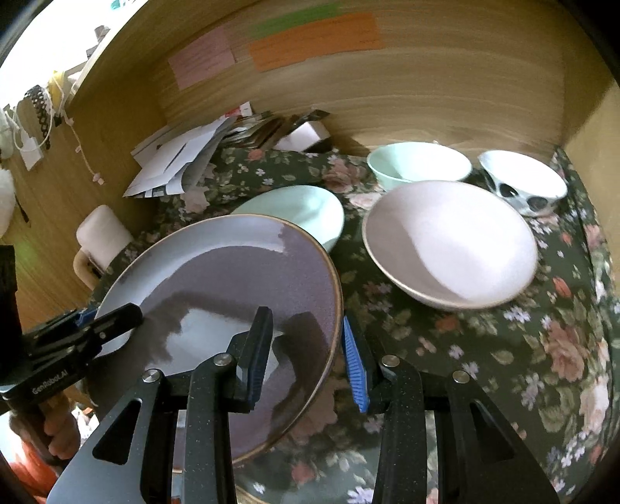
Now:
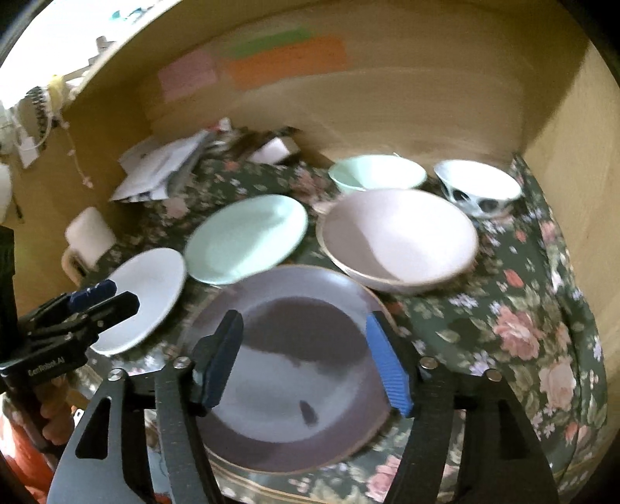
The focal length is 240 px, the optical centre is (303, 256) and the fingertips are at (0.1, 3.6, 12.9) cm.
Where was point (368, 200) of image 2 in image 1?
[414, 195]
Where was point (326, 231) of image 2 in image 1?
[369, 229]
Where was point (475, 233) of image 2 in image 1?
[533, 239]
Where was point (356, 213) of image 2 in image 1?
[401, 209]
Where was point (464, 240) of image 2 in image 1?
[521, 245]
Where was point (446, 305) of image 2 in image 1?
[500, 320]
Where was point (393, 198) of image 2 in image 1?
[442, 193]
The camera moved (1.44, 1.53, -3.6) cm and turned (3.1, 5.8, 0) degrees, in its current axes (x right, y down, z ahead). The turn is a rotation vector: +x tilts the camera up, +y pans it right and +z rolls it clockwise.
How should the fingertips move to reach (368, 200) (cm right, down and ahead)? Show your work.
Same point in image 1: (414, 195)
Lens distortion: too large to triangulate
Depth ~ 27.2 cm
Right of the camera ~ 7.7 cm
Down from the camera ~ -6.7 cm
Offset = (right, down, depth) - fingertips = (7.7, -6.7, 27.2) - (0.1, 3.6, 12.9) = (7.6, -10.3, 14.3) cm
Between the fingers? no
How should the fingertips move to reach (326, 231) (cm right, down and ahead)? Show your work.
Same point in image 1: (369, 229)
Lens distortion: too large to triangulate
Depth ~ 23.6 cm
Right of the camera = (x - centre x) * depth / focal length = (326 - 303) * 23.6 / 240 = 2.3 cm
Down from the camera = (y - centre y) * depth / focal length = (231 - 256) * 23.6 / 240 = -2.5 cm
Offset = (right, down, depth) - fingertips = (2.3, -2.5, 23.6) - (0.1, 3.6, 12.9) = (2.2, -6.1, 10.7) cm
Between the fingers? no
